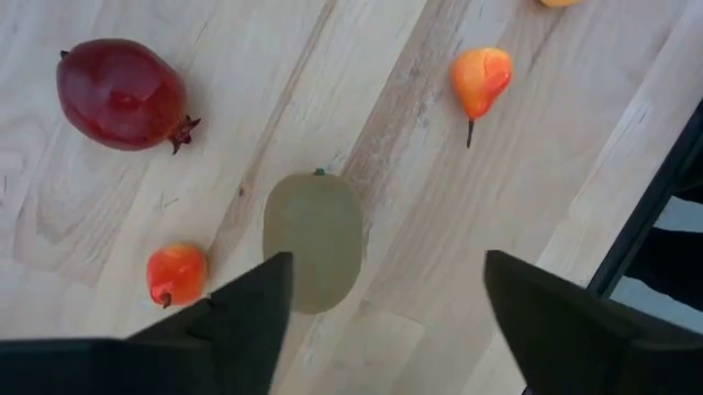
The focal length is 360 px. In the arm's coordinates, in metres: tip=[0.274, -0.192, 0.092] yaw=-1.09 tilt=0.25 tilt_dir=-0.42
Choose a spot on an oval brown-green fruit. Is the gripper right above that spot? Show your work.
Oval brown-green fruit: at (311, 238)
Going straight down, the gripper lands at: (351, 217)
Error right in the picture: about -0.019 m
Error up in the picture: about -0.007 m
Picture right, in the arm's axes = (cos(yaw), sin(yaw)) = (cos(-1.09), sin(-1.09)) = (0.462, -0.887)
Picture up, in the arm's axes = (-sin(yaw), cos(yaw)) = (0.887, 0.462)
Move = error right * picture right + error up * picture up = -0.019 * (0.462, -0.887) + (-0.007) * (0.887, 0.462) = (-0.015, 0.014) m
Goal = tip + move = (0.274, -0.192) + (-0.015, 0.014) = (0.259, -0.178) m
Length of the move = sqrt((-0.015)^2 + 0.014^2) = 0.021 m
Lined up (within 0.02 m)? 0.021 >= 0.02, so no
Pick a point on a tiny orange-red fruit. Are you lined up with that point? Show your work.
Tiny orange-red fruit: at (176, 273)
Going straight down, the gripper lands at: (351, 217)
Error right in the picture: about -0.085 m
Error up in the picture: about -0.029 m
Picture right, in the arm's axes = (cos(yaw), sin(yaw)) = (cos(-1.09), sin(-1.09)) = (0.462, -0.887)
Picture up, in the arm's axes = (-sin(yaw), cos(yaw)) = (0.887, 0.462)
Move = error right * picture right + error up * picture up = -0.085 * (0.462, -0.887) + (-0.029) * (0.887, 0.462) = (-0.065, 0.062) m
Goal = tip + move = (0.274, -0.192) + (-0.065, 0.062) = (0.209, -0.130) m
Length of the move = sqrt((-0.065)^2 + 0.062^2) = 0.090 m
Lined up (within 0.02 m)? 0.090 >= 0.02, so no
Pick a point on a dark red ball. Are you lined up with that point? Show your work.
Dark red ball: at (121, 93)
Going straight down, the gripper lands at: (351, 217)
Error right in the picture: about -0.092 m
Error up in the picture: about 0.055 m
Picture right, in the arm's axes = (cos(yaw), sin(yaw)) = (cos(-1.09), sin(-1.09)) = (0.462, -0.887)
Picture up, in the arm's axes = (-sin(yaw), cos(yaw)) = (0.887, 0.462)
Move = error right * picture right + error up * picture up = -0.092 * (0.462, -0.887) + 0.055 * (0.887, 0.462) = (0.006, 0.107) m
Goal = tip + move = (0.274, -0.192) + (0.006, 0.107) = (0.280, -0.085) m
Length of the move = sqrt(0.006^2 + 0.107^2) = 0.107 m
Lined up (within 0.02 m)? 0.107 >= 0.02, so no
